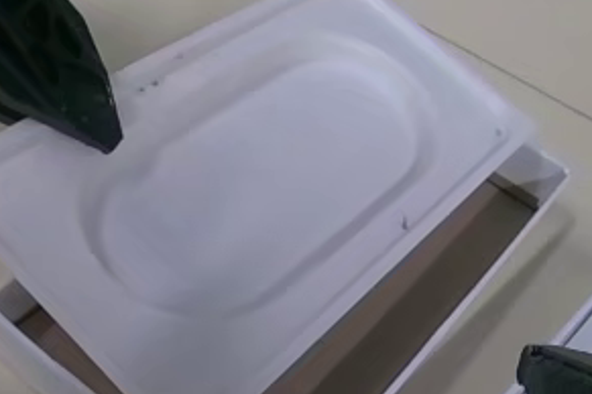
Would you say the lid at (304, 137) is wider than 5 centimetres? Yes
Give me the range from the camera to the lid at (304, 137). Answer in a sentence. The distance from the camera to the lid at (304, 137) is 22.6 centimetres.
